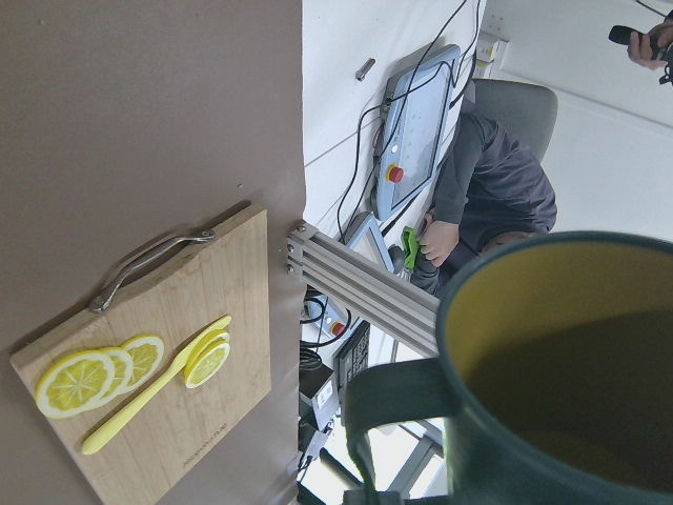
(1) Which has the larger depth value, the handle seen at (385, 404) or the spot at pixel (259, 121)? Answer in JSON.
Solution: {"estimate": "spot at pixel (259, 121)"}
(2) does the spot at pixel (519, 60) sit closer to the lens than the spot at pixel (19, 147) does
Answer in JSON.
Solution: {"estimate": false}
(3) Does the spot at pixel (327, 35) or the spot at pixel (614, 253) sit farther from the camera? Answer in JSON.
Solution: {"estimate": "spot at pixel (327, 35)"}
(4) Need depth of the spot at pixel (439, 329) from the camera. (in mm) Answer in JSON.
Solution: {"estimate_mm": 116}
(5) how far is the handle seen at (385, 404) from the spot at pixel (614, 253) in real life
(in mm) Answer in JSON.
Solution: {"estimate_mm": 74}
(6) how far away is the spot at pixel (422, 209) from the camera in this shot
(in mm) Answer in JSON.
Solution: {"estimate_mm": 1256}
